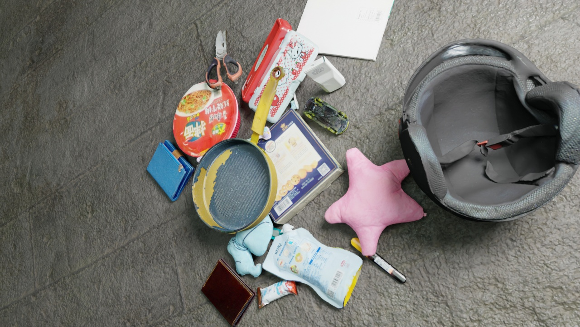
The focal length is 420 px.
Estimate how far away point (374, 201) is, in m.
0.741
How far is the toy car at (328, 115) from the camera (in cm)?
88.6
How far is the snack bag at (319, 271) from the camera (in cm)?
82.8
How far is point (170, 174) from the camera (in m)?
1.047
